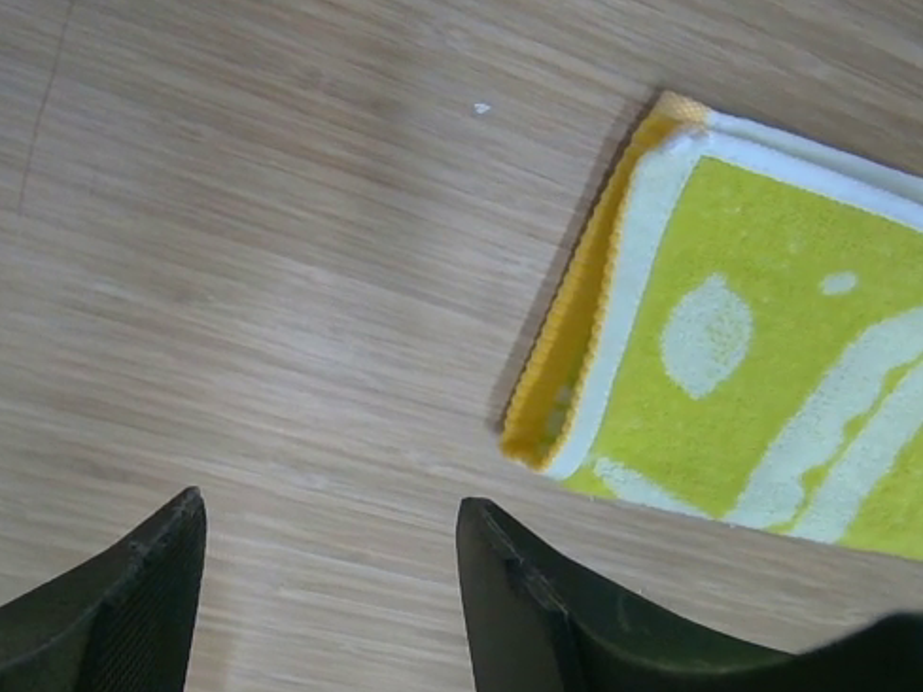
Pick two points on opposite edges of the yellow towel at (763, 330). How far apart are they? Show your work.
Actual size ≈ 13.2 cm
Edge pixels: (724, 521), (803, 140)
Apparent size = √((803 - 724)² + (521 - 140)²) = 389 px
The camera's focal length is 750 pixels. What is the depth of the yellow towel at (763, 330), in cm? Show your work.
Distance = focal length · actual size / apparent size = 750 · 13.2 / 389 = 25.4 cm
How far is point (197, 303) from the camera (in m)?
0.221
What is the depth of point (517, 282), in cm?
22.5
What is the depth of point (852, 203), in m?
0.216
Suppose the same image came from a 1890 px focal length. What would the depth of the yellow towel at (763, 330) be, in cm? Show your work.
Distance = focal length · actual size / apparent size = 1890 · 13.2 / 389 = 64.1 cm
